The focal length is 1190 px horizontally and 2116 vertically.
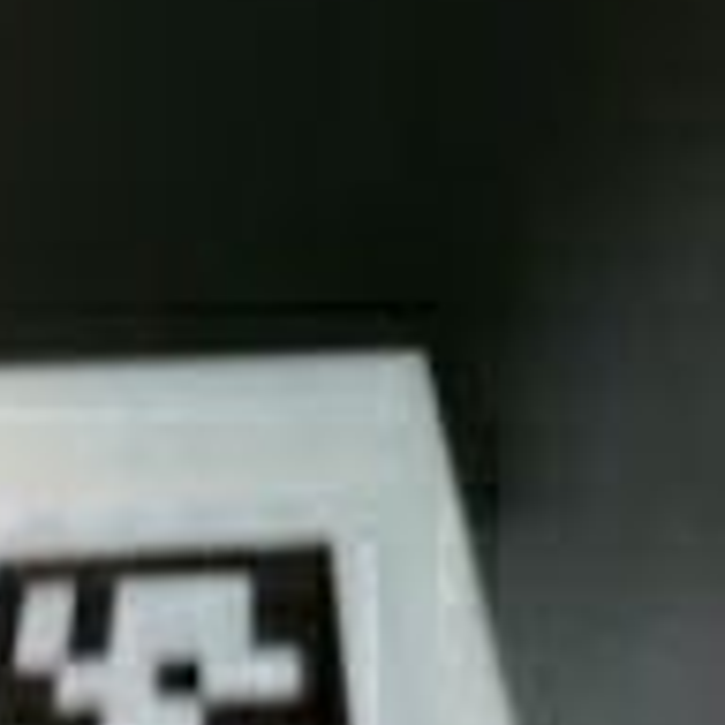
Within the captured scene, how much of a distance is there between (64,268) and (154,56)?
13 millimetres

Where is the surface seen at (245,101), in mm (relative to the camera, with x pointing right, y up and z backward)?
(-9, 12, -94)

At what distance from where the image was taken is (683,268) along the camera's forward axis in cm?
9.8

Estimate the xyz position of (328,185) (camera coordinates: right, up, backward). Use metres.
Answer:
(-0.003, 0.008, -0.096)

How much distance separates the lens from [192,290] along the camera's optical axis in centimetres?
9.7

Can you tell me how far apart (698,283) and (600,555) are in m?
0.015

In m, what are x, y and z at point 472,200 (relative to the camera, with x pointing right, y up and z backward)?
(0.009, 0.007, -0.096)

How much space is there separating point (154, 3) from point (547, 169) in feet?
0.105

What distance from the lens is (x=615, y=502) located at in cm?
10.2

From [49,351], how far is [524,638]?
0.042 meters

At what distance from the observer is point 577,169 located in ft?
0.316

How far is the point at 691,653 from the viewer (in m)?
0.105

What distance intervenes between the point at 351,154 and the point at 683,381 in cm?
2.9

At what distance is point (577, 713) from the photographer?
0.347 ft

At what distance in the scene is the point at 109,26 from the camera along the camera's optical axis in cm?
9.2

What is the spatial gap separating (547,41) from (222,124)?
0.026m

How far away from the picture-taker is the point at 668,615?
0.104 meters

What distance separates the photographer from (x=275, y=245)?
0.096m
